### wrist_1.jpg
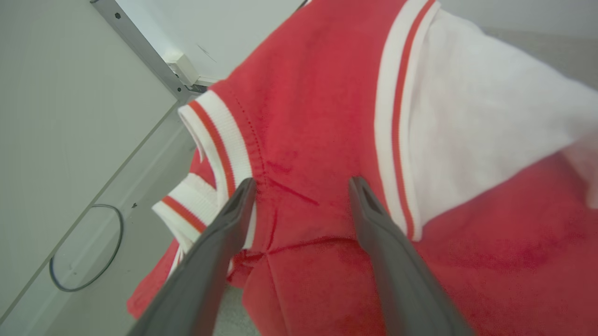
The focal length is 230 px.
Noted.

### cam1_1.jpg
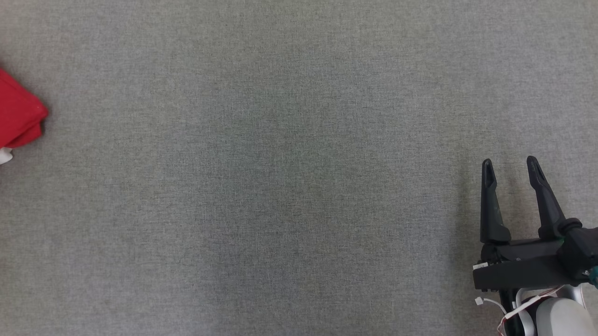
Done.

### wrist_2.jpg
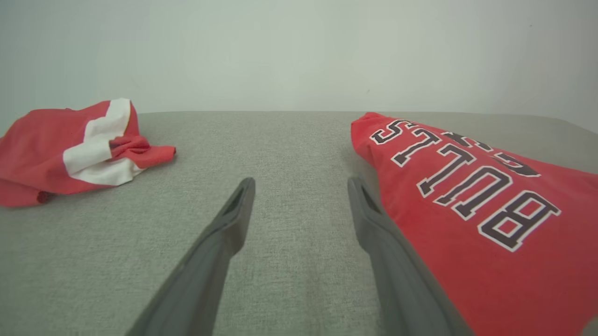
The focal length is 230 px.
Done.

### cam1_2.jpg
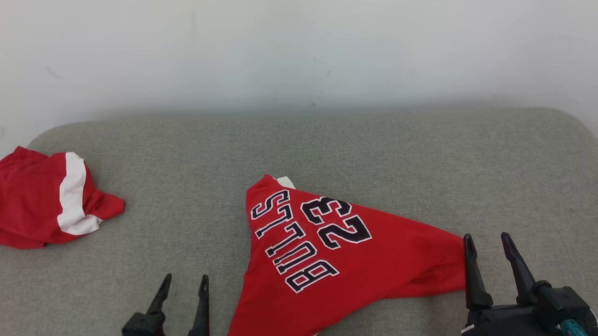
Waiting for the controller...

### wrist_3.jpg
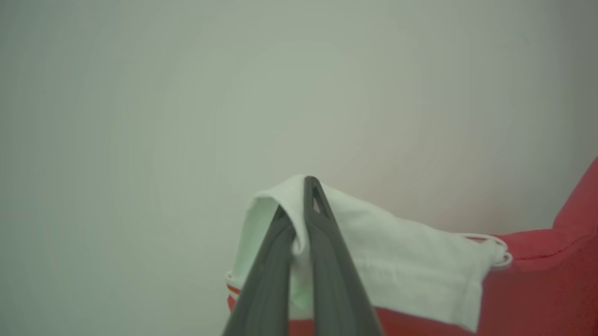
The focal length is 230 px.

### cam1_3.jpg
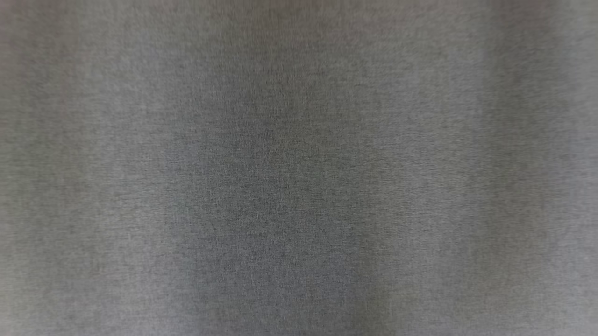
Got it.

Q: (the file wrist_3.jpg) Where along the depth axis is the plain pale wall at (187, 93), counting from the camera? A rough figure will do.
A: The z-distance from the camera to the plain pale wall at (187, 93) is 24 centimetres.
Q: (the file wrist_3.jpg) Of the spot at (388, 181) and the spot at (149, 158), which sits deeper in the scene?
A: Given the spot at (388, 181) and the spot at (149, 158), the farther one from the lens is the spot at (388, 181).
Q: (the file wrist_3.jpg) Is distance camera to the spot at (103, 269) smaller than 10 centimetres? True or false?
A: false
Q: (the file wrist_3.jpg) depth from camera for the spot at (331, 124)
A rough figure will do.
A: The spot at (331, 124) lies at roughly 27 centimetres from the camera.
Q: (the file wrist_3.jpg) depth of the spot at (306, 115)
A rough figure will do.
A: The z-distance from the camera to the spot at (306, 115) is 26 centimetres.
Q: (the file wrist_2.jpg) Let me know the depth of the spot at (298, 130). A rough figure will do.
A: Along the camera's viewing axis, the spot at (298, 130) is 34 centimetres out.
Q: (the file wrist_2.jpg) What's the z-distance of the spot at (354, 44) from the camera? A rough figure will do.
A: From the look of it, the spot at (354, 44) is 51 centimetres from the camera.
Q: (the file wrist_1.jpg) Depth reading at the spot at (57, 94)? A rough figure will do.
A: From where the picture was taken, the spot at (57, 94) is about 44 centimetres away.
